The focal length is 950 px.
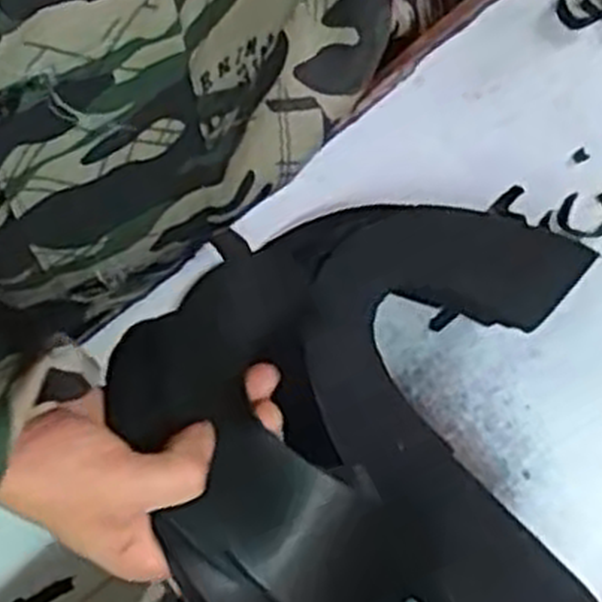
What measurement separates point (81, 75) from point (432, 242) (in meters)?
0.281

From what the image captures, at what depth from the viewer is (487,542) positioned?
0.525m

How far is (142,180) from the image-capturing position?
40.2 centimetres

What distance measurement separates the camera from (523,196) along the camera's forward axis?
594 millimetres

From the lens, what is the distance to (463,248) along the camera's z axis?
0.562m

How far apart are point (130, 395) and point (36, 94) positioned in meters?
0.137

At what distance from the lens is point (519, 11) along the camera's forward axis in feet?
1.989

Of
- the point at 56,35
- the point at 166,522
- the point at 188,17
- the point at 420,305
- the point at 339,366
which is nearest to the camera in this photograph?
the point at 56,35

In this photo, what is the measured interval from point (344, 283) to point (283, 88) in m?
0.121

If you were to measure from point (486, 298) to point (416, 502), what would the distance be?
12.3 cm

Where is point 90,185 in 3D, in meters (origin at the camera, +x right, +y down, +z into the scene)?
(-0.086, -0.047, 0.385)

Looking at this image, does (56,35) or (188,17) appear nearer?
(56,35)

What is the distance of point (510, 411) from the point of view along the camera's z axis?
582 mm

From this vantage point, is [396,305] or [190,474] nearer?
[190,474]

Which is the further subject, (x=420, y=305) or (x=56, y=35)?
(x=420, y=305)

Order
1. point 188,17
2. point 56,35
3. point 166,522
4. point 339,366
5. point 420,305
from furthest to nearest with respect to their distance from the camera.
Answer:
point 420,305 → point 339,366 → point 166,522 → point 188,17 → point 56,35

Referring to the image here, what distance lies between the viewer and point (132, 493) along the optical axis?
1.183 feet

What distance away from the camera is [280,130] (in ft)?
1.553

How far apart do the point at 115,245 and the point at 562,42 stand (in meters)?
0.336

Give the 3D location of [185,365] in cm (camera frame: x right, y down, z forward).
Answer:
(-4.9, 2.7, 40.6)

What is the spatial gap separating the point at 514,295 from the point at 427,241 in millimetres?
59

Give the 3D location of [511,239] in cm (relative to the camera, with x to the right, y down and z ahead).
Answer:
(12.5, -3.7, 56.7)

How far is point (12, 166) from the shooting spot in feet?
1.143
